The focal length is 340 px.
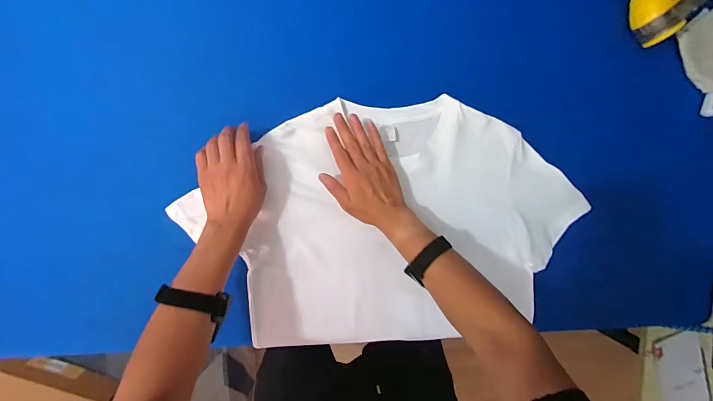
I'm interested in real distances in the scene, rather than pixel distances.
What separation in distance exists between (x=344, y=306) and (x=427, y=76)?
0.791m

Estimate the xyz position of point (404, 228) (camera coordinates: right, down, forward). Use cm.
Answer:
(7.1, 4.2, 49.6)

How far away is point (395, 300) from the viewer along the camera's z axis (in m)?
0.593

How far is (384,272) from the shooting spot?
0.578 m

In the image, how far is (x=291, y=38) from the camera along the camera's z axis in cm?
100.7

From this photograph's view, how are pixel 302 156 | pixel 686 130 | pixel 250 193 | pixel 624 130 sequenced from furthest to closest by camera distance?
pixel 624 130, pixel 686 130, pixel 302 156, pixel 250 193

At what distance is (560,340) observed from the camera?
1.699 m

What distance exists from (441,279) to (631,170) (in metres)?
0.748

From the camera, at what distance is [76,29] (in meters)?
0.712

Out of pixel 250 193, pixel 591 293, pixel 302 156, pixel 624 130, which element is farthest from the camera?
pixel 591 293

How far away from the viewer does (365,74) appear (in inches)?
43.33

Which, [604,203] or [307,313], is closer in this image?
[307,313]

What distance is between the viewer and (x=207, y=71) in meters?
0.968

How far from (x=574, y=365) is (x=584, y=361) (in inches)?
2.53

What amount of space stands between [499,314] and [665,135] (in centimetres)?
69.6

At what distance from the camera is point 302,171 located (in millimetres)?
562

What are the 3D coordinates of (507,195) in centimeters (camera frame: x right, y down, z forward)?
(27.7, -1.0, 61.8)

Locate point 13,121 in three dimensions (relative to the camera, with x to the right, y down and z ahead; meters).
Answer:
(-0.656, -0.151, 0.643)

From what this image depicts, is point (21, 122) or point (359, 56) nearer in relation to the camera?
point (21, 122)

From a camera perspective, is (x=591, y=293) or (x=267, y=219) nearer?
(x=267, y=219)

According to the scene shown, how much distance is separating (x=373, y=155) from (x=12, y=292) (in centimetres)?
78.1

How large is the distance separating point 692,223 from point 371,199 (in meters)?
0.792

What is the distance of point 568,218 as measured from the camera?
63.1cm
